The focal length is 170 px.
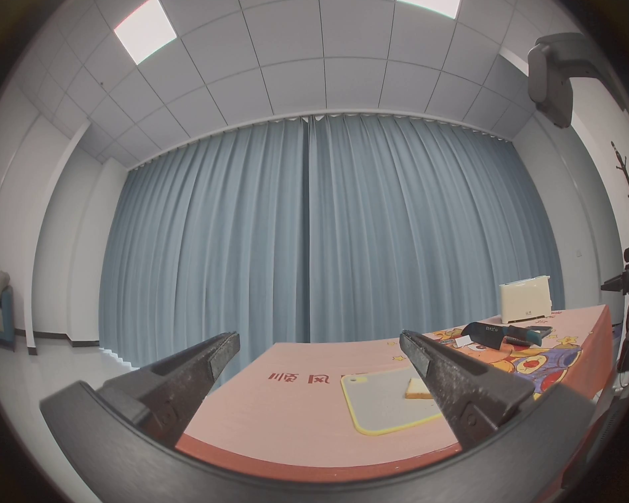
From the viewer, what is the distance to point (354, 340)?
1101 millimetres

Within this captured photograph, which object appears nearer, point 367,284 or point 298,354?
point 298,354

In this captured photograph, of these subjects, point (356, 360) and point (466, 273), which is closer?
point (356, 360)

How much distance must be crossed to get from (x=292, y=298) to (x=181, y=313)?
106.4cm

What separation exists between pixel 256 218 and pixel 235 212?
0.209 meters

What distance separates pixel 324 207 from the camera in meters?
1.368

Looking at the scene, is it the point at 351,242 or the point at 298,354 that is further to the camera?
the point at 351,242

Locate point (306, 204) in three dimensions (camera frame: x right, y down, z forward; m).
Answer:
(-0.062, -0.379, 1.382)

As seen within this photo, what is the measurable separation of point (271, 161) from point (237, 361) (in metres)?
1.775

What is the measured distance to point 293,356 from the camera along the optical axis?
0.508m

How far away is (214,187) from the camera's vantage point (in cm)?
154.4

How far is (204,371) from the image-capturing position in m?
0.060

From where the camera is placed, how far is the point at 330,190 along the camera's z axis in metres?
1.397

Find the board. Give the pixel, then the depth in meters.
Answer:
(380, 405), 0.217 meters

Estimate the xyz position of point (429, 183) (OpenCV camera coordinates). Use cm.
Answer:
(104.9, -62.3, 134.3)

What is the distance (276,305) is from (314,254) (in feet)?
1.504

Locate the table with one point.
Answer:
[294,422]

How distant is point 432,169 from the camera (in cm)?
137.5

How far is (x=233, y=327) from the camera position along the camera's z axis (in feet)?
3.928
